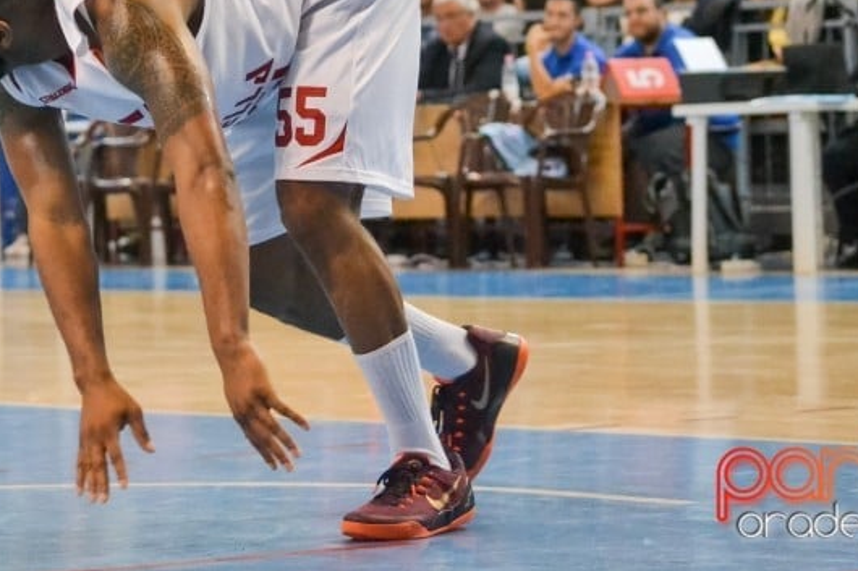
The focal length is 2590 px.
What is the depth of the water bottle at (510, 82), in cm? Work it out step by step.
Endpoints: (509, 53), (513, 112)
Real span ~ 34.8 cm
Apparent span = sqrt((513 - 509)**2 + (112 - 53)**2) = 59 px
Distance = focal length * real span / apparent span = 2590 * 34.8 / 59 = 1527.7 cm
